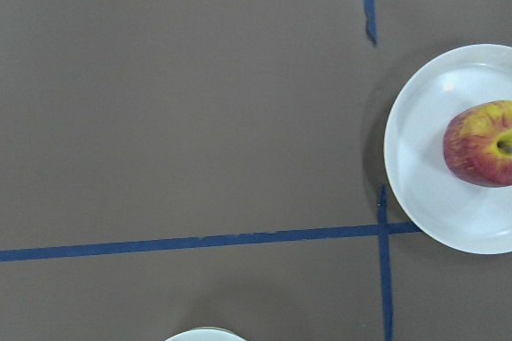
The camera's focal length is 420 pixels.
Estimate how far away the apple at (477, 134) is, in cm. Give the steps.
True span ≈ 6.3 cm
Edges: (477, 106), (477, 184)
Span in pixels = 184 − 106 = 78 px
Distance from the camera = focal length × true span / span in pixels = 420 × 6.3 / 78 = 33.9 cm
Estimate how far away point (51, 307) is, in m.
0.370
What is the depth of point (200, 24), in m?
0.374
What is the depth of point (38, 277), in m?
0.370
